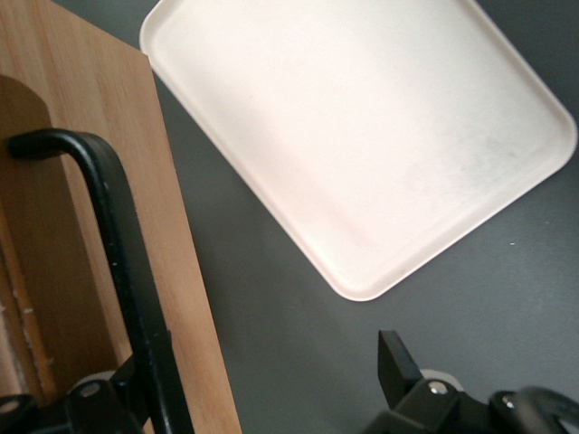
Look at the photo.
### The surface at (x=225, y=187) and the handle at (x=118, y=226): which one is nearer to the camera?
The handle at (x=118, y=226) is closest.

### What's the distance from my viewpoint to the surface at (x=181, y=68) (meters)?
The camera is 0.381 meters from the surface at (x=181, y=68).

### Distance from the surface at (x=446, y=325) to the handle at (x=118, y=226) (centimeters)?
I'd say 35.4 centimeters.

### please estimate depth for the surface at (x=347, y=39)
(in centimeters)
That's 34.3 centimeters.

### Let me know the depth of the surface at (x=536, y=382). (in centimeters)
Roughly 35.4 centimeters.

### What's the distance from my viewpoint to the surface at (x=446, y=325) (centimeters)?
The depth is 36.4 centimeters.

